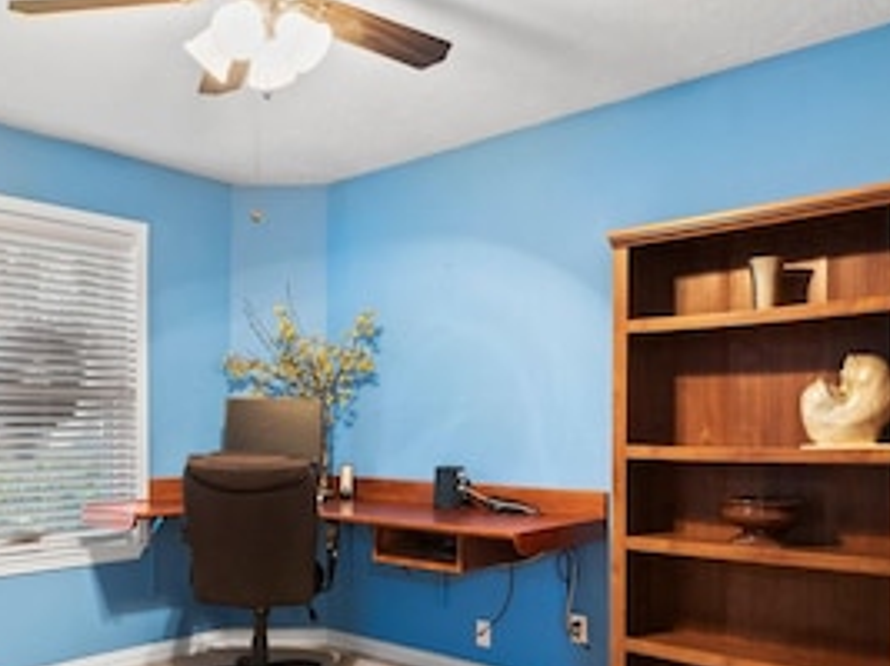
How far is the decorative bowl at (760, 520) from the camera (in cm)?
283.4
